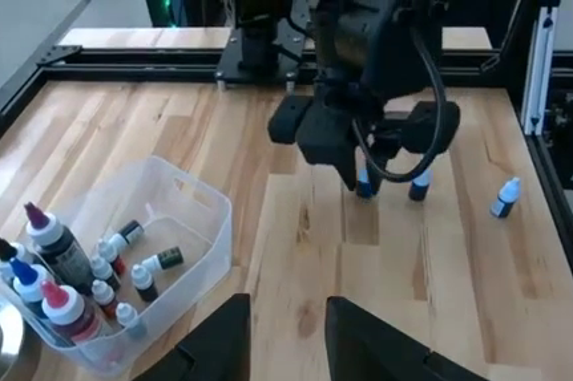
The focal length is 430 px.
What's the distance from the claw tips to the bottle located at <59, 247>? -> 32.8 centimetres
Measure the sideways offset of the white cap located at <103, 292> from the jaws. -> left by 15.3 centimetres
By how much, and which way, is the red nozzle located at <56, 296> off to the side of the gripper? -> left by 16.2 centimetres
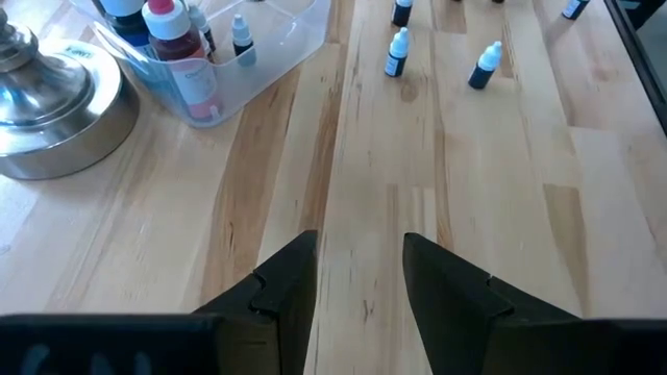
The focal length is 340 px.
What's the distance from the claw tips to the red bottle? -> 20.8 centimetres
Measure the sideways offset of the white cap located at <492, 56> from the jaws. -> right by 13.6 centimetres
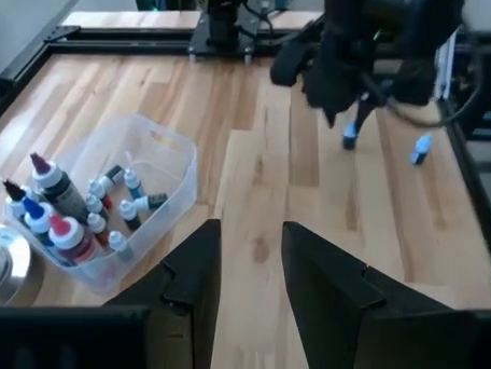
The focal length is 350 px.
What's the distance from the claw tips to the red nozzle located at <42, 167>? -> 32.9 centimetres
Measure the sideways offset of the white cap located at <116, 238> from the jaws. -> left by 13.0 centimetres
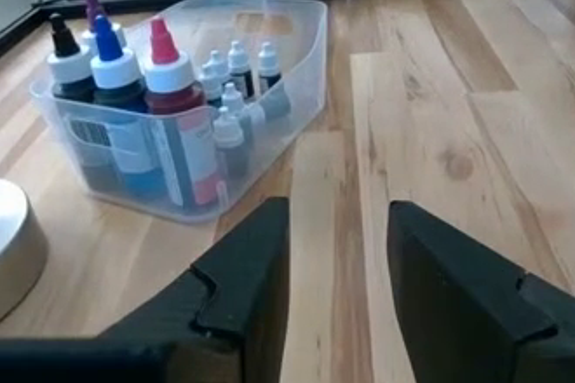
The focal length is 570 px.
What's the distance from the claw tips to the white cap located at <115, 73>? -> 26.3 centimetres
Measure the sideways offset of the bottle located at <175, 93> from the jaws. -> left by 8.2 centimetres
